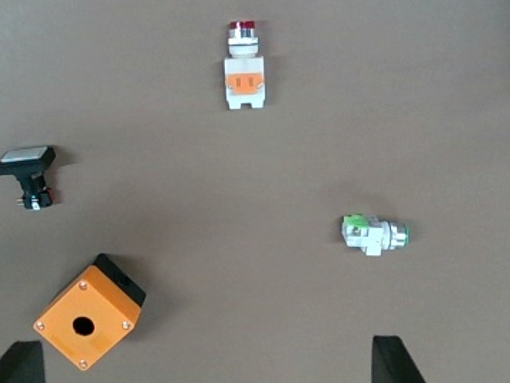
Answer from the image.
- the orange box located at <88, 320> horizontal offset from tool tip: left 0.15 m
